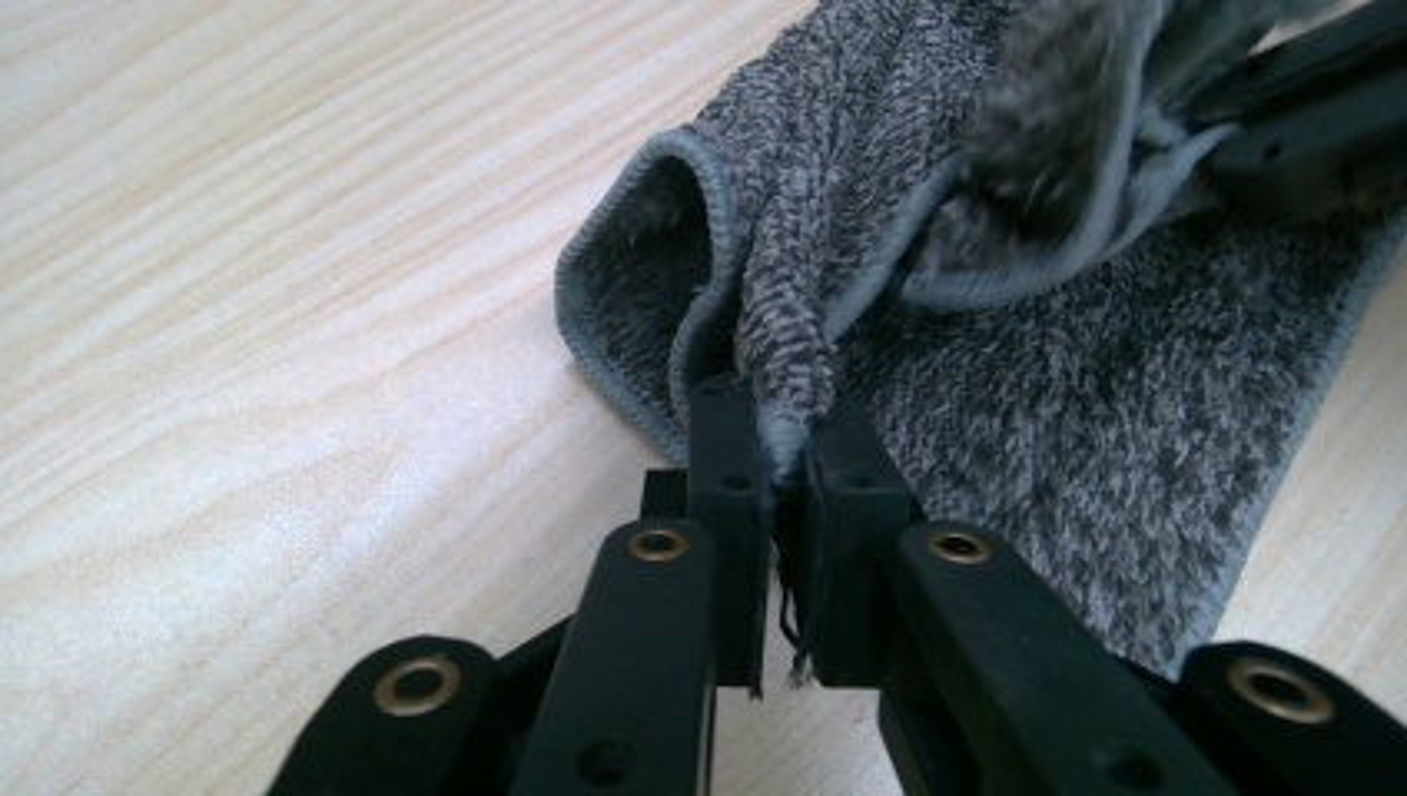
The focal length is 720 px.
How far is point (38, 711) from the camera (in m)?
0.109
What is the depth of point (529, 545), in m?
0.124
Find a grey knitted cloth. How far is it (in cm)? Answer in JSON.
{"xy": [907, 237], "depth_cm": 11.8}
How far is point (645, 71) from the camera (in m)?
0.173
